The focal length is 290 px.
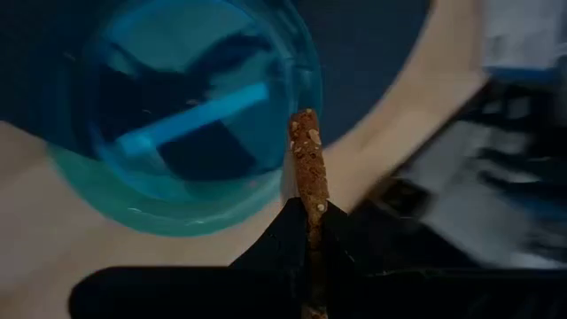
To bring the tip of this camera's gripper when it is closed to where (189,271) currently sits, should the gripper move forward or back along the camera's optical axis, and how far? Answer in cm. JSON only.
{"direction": "back", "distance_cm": 7.5}

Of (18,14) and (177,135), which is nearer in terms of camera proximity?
(18,14)

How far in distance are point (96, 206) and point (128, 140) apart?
4.2 cm

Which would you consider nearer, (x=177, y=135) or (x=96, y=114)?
(x=96, y=114)

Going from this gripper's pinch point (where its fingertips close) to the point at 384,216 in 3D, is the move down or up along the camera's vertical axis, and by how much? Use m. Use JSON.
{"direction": "down", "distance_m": 0.034}

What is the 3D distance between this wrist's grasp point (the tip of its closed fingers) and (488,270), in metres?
0.07

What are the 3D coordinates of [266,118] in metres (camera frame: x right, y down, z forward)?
(-0.013, -0.030, 0.200)

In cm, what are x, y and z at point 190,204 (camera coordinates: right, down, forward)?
(-6.3, 2.8, 19.0)

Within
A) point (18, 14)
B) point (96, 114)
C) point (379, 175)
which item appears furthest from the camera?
point (379, 175)

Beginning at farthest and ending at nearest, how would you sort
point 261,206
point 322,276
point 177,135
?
point 261,206 > point 177,135 > point 322,276

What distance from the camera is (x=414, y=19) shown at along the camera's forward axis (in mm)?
254

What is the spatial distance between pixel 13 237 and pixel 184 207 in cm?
8.4

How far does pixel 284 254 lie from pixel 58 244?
155 mm

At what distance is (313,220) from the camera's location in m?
0.09

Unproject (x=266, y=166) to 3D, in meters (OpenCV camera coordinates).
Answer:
(-0.014, 0.003, 0.215)

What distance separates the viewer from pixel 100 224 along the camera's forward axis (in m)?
0.16

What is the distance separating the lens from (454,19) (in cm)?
29.6

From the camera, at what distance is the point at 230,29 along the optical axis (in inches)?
6.55

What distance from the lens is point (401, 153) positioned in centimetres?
31.8

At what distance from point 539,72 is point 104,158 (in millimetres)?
403

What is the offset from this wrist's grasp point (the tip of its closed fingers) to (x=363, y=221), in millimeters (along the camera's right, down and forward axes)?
(69, 41, 181)

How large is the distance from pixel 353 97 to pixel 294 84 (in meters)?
0.06

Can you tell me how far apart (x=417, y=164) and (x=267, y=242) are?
0.32m

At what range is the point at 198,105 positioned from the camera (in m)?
0.17

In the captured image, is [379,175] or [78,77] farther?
[379,175]

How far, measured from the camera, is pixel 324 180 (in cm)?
9.7

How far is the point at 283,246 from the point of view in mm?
66
